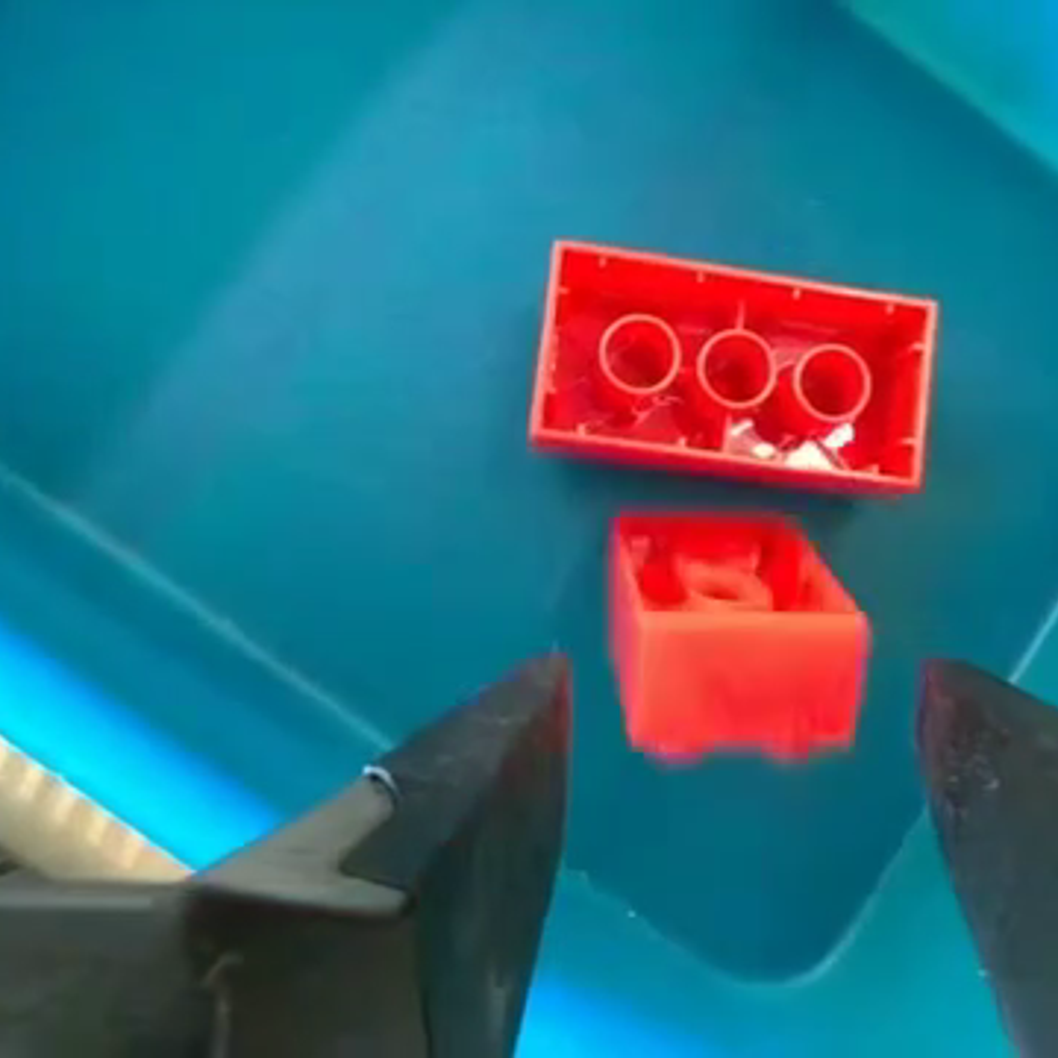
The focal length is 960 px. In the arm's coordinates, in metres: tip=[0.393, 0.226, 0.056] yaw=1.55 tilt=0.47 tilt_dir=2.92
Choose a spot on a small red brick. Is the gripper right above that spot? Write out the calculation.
Small red brick: pixel (736, 636)
Where the gripper would land: (736, 696)
Gap right in the picture ≈ 0.000 m
Gap up in the picture ≈ 0.008 m
Picture right, in the arm's axes = (cos(yaw), sin(yaw)) = (cos(1.55), sin(1.55)) = (0.021, 1.000)
Picture up, in the arm's axes = (-sin(yaw), cos(yaw)) = (-1.000, 0.021)
Move = gap right · picture right + gap up · picture up = 0.000 · (0.021, 1.000) + 0.008 · (-1.000, 0.021) = (-0.008, 0.000) m
Target = tip + move = (0.393, 0.226) + (-0.008, 0.000) = (0.385, 0.226) m
Distance to move = √((-0.008)² + 0.000²) = 0.008 m
Lined up (within 0.02 m)? 0.008 < 0.02, so yes
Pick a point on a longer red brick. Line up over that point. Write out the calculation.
Longer red brick: pixel (736, 371)
Where the gripper would land: (736, 696)
Gap right in the picture ≈ 0.005 m
Gap up in the picture ≈ 0.053 m
Picture right, in the arm's axes = (cos(yaw), sin(yaw)) = (cos(1.55), sin(1.55)) = (0.021, 1.000)
Picture up, in the arm's axes = (-sin(yaw), cos(yaw)) = (-1.000, 0.021)
Move = gap right · picture right + gap up · picture up = 0.005 · (0.021, 1.000) + 0.053 · (-1.000, 0.021) = (-0.053, 0.006) m
Target = tip + move = (0.393, 0.226) + (-0.053, 0.006) = (0.340, 0.232) m
Distance to move = √((-0.053)² + 0.006²) = 0.053 m
Lined up to begin with (within 0.02 m)? 0.053 ≥ 0.02, so no
